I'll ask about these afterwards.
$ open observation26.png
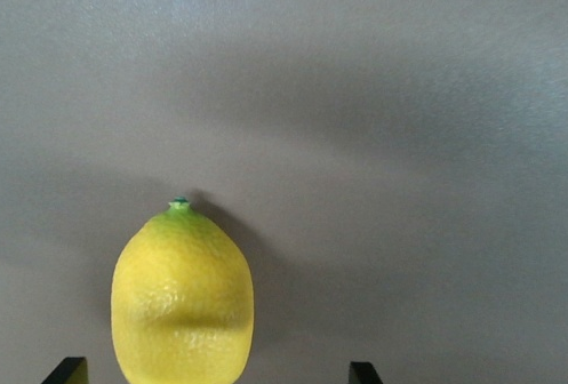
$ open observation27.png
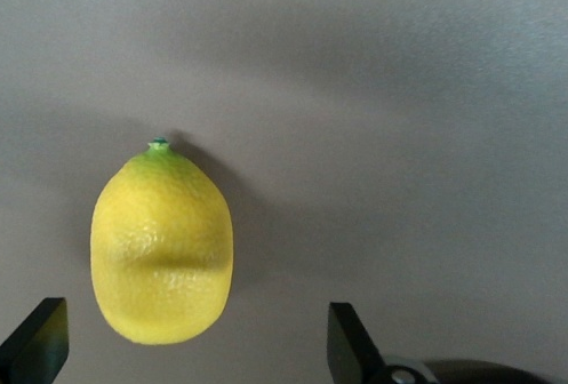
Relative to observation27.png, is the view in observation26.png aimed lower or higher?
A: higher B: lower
A: higher

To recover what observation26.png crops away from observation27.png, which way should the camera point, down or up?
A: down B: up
A: down

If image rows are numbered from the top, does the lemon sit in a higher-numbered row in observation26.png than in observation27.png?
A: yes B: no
A: yes

